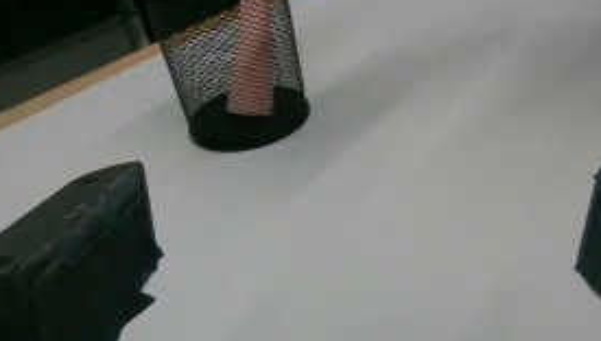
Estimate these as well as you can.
Tell me how far into the scene the spot at pixel (313, 197) sits, measured from the camera. Use a full sentence.

The z-distance from the camera to the spot at pixel (313, 197) is 9.7 in.

The spot at pixel (145, 320) from the spot at pixel (62, 64), distance? Use a full sentence.

The Euclidean distance from the spot at pixel (145, 320) to the spot at pixel (62, 64) measures 70.2 in.

the depth at the spot at pixel (114, 110)? Use a full sentence.

The scene depth at the spot at pixel (114, 110) is 15.4 in.

How far is the spot at pixel (55, 311) from me, looking through this camera? Use a full sentence.

The camera sees the spot at pixel (55, 311) at a depth of 2.8 in.

From where this photo was taken, how far away is the spot at pixel (549, 328)? Use a full sentence.

The spot at pixel (549, 328) has a depth from the camera of 6.2 in.

Estimate the camera's range to the spot at pixel (62, 64). Use a full sentence.

From the lens, the spot at pixel (62, 64) is about 68.9 in away.

Camera distance of the spot at pixel (521, 62)? Use a full sentence.

The distance between the lens and the spot at pixel (521, 62) is 13.5 in.

How far is the spot at pixel (313, 197) located from the spot at pixel (549, 328)? Use a full sentence.

The spot at pixel (313, 197) and the spot at pixel (549, 328) are 5.0 in apart.

